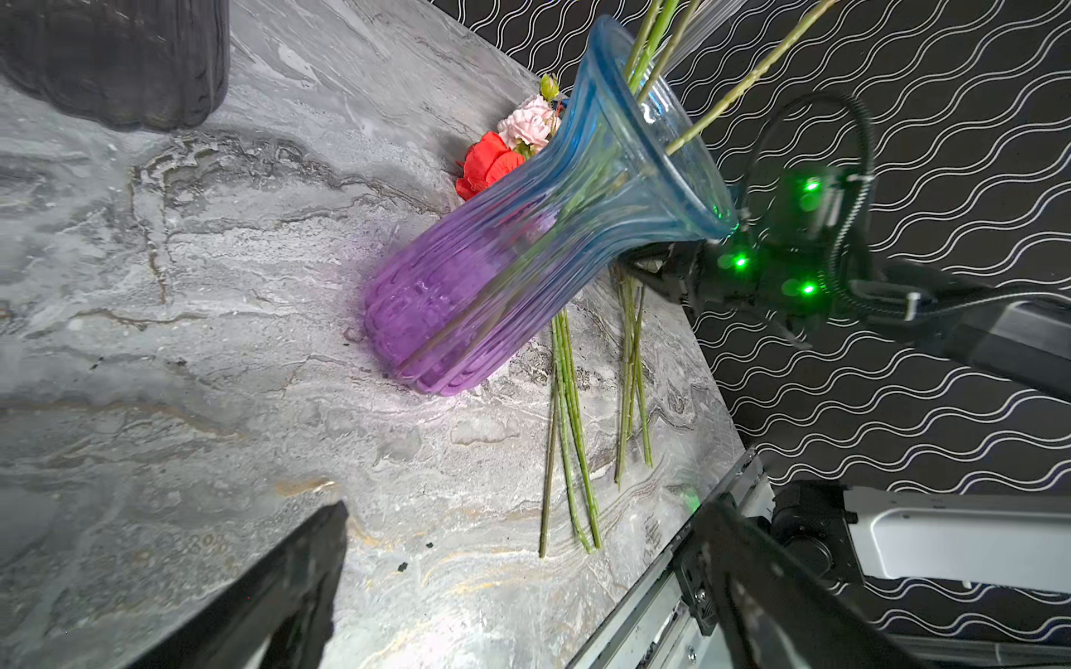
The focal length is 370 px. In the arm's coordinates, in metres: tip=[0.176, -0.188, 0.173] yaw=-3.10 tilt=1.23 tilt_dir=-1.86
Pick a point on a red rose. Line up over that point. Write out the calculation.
Red rose: at (492, 161)
Spot straight below the gripper: (317, 568)
Error right in the picture ≈ 0.051 m
Error up in the picture ≈ 0.330 m
Picture right, in the arm's axes = (cos(yaw), sin(yaw)) = (cos(-3.10), sin(-3.10)) = (-0.999, -0.042)
Picture up, in the arm's axes = (-sin(yaw), cos(yaw)) = (0.042, -0.999)
Move = error right × picture right + error up × picture up = 0.051 × (-0.999, -0.042) + 0.330 × (0.042, -0.999) = (-0.037, -0.332) m
New position = tip + move = (0.176, -0.188) + (-0.037, -0.332) = (0.139, -0.520) m
Distance to move = √((-0.037)² + (-0.332)²) = 0.334 m
Lined up before the move (within 0.02 m)? 0.334 ≥ 0.02, so no
